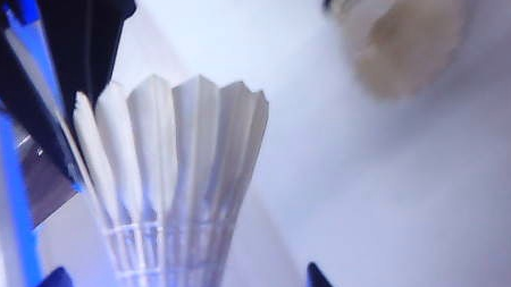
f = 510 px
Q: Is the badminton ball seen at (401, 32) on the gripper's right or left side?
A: right
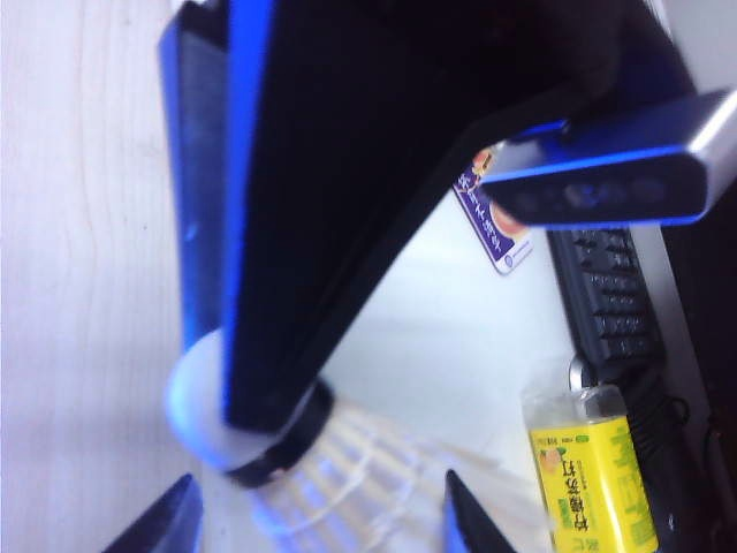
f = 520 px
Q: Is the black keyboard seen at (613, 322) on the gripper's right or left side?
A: right
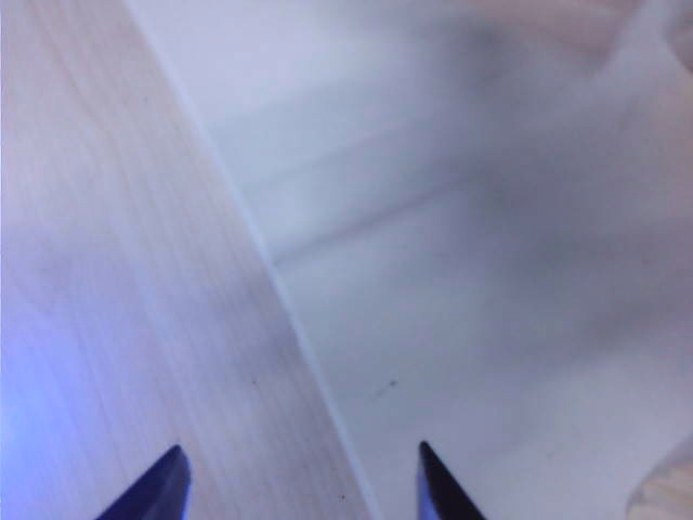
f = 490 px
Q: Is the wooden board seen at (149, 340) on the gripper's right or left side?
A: left
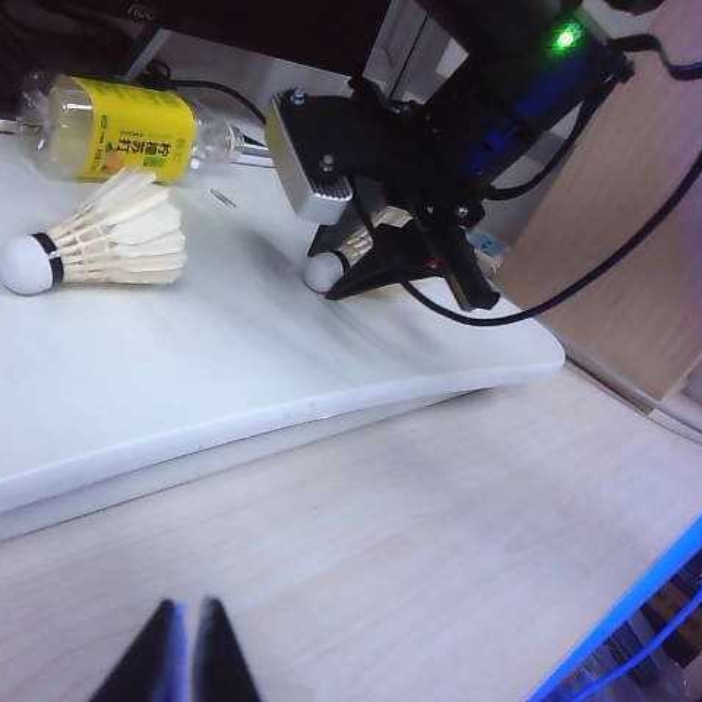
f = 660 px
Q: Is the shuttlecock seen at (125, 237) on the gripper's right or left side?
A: left
